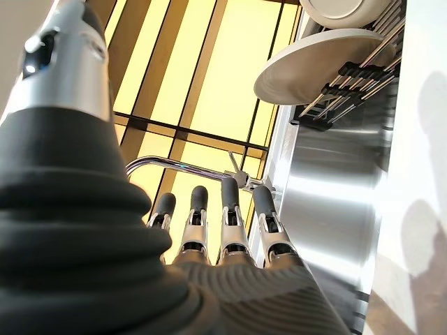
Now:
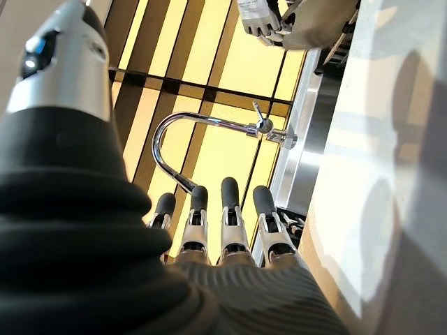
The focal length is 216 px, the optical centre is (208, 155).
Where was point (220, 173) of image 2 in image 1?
hidden
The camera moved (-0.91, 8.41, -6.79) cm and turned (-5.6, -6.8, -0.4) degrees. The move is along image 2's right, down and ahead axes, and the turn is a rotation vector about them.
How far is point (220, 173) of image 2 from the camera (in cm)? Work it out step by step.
In image 1: hidden, so can't triangulate
Depth ≈ 79.0 cm
